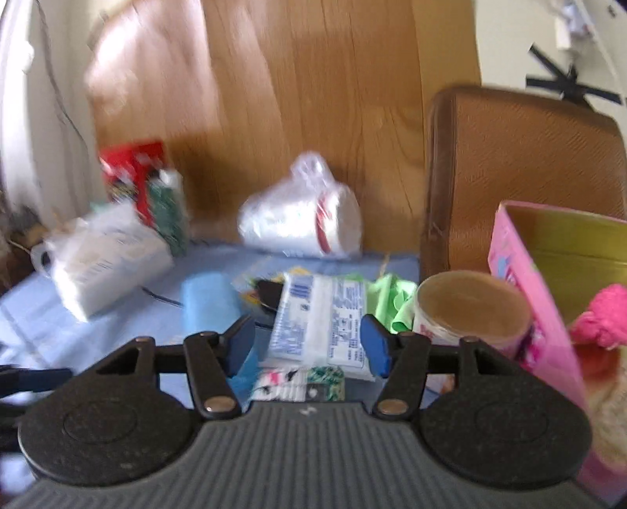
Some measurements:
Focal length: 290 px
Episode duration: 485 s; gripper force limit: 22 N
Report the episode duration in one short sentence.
The episode duration is 485 s.
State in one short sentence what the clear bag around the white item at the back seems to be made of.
It seems to be made of thin, transparent plastic.
Depth of the white wipes packet at pixel column 319, row 317 minus depth of the pink gold-lined tin at pixel column 548, row 297?
3.7 inches
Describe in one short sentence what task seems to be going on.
A gripper seems to be reaching toward a white packet with blue print among assorted items, perhaps to pick it up.
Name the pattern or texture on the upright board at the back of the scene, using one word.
Woodgrain
